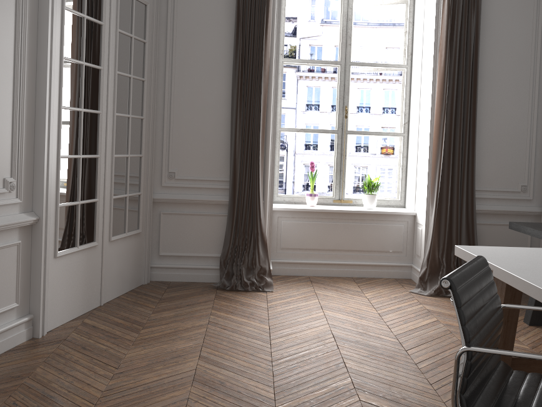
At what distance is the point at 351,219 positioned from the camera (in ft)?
18.5

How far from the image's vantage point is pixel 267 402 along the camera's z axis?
9.48ft

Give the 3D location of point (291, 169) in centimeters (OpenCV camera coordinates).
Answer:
(32, -55, 876)

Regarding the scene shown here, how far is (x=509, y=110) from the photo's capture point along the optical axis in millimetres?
5226

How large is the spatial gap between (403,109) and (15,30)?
13.2 ft

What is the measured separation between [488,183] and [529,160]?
1.53 feet

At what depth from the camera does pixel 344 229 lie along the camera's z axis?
5.65m

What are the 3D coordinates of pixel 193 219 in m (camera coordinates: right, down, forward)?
(-0.72, 0.14, 5.24)

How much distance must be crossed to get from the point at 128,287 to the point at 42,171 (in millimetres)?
1596

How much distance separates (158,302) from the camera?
457cm

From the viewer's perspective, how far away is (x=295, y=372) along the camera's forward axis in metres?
3.27

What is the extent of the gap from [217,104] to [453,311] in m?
2.76

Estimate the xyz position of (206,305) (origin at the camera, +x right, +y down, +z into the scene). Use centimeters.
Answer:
(-52, 82, 454)

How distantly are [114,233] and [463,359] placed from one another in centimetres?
342

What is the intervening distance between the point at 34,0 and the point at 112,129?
1189 mm

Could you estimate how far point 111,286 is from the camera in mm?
4580

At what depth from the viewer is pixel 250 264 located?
513 centimetres

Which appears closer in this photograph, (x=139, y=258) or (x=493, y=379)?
(x=493, y=379)

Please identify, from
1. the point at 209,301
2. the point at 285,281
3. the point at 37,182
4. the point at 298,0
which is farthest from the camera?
the point at 298,0

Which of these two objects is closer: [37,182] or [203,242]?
[37,182]

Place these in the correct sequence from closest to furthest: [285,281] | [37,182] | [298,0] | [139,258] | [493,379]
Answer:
1. [493,379]
2. [37,182]
3. [139,258]
4. [285,281]
5. [298,0]

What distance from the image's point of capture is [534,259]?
2961 mm
